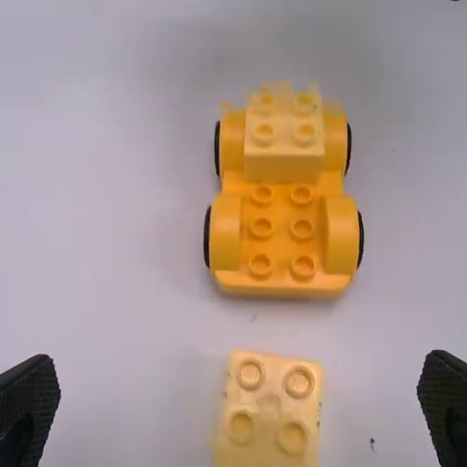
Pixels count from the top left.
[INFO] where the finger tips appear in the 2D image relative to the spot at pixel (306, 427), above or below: Above.
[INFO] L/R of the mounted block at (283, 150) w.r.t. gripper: Right.
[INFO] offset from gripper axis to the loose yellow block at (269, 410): Right by 0.9 cm / down by 2.9 cm.
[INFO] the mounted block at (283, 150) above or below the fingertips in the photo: Above.
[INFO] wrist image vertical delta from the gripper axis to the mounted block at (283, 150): Up by 3.8 cm.
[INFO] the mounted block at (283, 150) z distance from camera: 14.8 cm.
